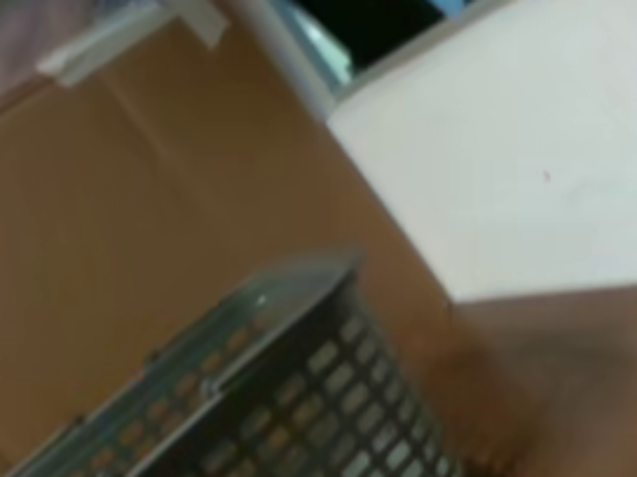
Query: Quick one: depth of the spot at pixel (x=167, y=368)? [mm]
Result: 814 mm
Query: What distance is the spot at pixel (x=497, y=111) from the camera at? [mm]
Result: 856 mm
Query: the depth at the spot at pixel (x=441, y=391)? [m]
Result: 0.945 m
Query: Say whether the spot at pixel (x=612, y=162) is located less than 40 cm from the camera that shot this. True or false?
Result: false
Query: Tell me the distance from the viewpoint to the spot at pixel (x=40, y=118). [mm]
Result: 972 mm
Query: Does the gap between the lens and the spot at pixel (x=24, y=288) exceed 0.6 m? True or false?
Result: true
